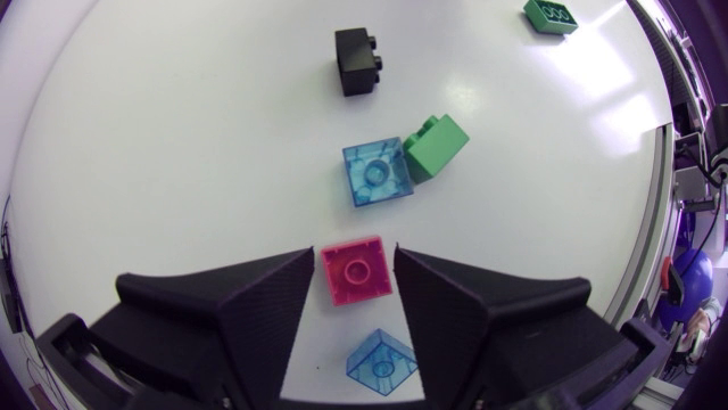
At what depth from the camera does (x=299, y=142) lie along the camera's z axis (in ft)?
0.516

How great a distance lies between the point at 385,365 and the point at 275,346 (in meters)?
0.091

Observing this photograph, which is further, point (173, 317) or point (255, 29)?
point (255, 29)

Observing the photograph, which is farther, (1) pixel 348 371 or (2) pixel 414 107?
(2) pixel 414 107

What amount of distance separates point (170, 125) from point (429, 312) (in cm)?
20.5

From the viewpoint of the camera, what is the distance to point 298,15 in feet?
0.556

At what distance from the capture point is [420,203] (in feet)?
0.502

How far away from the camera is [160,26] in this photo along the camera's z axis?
0.569 feet

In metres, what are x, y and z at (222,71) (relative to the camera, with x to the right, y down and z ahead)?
(-0.098, -0.086, 0.164)

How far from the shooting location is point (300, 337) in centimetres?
14.4

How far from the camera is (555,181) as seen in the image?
0.507 ft

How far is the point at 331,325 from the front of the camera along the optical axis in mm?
145

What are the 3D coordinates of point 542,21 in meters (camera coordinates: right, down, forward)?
(0.178, -0.153, 0.154)

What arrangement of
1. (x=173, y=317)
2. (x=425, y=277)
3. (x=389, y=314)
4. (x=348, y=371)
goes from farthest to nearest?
(x=389, y=314) > (x=348, y=371) > (x=425, y=277) > (x=173, y=317)

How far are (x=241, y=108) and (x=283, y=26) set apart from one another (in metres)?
0.074

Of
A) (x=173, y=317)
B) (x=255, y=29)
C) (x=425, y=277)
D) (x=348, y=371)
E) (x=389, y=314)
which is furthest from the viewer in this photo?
(x=255, y=29)

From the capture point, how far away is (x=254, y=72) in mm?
164

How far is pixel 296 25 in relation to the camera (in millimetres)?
168

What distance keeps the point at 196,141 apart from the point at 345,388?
0.203m

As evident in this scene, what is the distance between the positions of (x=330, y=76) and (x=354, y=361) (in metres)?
0.180

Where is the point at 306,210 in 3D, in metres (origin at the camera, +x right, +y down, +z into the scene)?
(-0.027, 0.015, 0.153)

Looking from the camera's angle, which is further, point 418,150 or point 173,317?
point 418,150

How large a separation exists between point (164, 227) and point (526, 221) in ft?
0.853
